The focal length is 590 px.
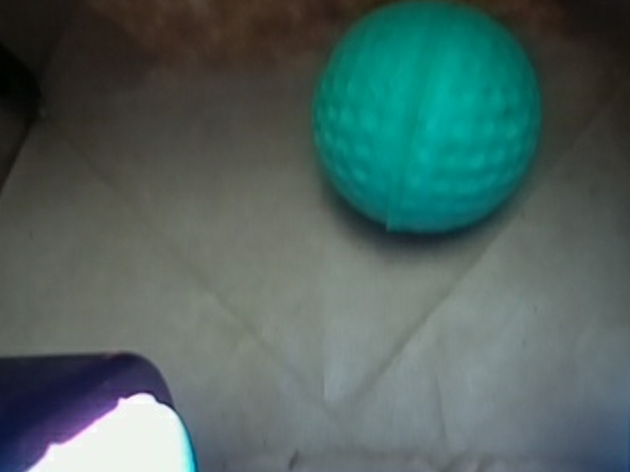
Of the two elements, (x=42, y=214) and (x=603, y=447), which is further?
(x=42, y=214)

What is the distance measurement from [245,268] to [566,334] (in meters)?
0.060

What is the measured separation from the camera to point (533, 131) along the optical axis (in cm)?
9.9

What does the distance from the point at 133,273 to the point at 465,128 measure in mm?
69

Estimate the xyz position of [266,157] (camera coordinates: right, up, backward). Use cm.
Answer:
(-1.0, 1.7, -12.6)

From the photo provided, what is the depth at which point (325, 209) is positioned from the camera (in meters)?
0.119

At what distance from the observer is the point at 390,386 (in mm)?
102

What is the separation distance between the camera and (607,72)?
0.391 ft

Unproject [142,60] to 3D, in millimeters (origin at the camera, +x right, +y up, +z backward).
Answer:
(-42, 43, -146)

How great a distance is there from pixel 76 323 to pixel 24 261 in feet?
0.063

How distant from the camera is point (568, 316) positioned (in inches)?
4.01

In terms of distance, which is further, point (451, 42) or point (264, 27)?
point (264, 27)

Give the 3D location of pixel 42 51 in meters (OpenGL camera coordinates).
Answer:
(-0.066, 0.044, -0.144)

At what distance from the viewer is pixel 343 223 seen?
0.384 ft

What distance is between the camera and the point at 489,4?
0.122 metres

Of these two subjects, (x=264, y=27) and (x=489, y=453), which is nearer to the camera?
(x=489, y=453)

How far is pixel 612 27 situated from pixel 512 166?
52 mm

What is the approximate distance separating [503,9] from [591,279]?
0.200ft

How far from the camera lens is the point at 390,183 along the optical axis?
9.7cm

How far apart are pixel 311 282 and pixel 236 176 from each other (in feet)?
0.096

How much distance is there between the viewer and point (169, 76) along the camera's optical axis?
14.4cm
